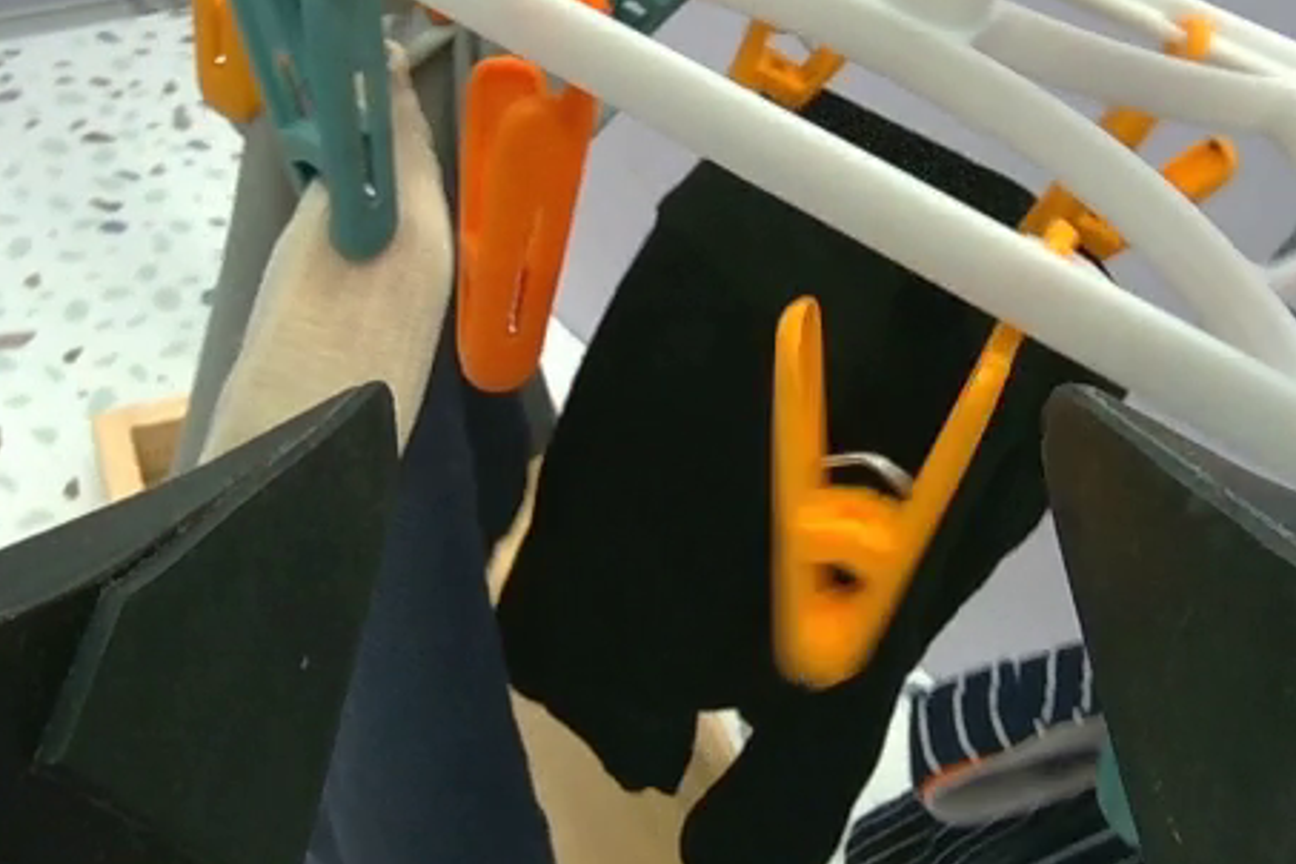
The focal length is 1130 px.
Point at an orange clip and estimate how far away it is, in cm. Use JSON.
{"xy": [524, 144], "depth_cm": 18.4}
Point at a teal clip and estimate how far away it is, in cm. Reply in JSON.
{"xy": [321, 72], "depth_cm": 17.4}
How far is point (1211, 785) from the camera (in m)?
0.100
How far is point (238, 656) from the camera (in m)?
0.102
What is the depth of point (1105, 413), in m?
0.129
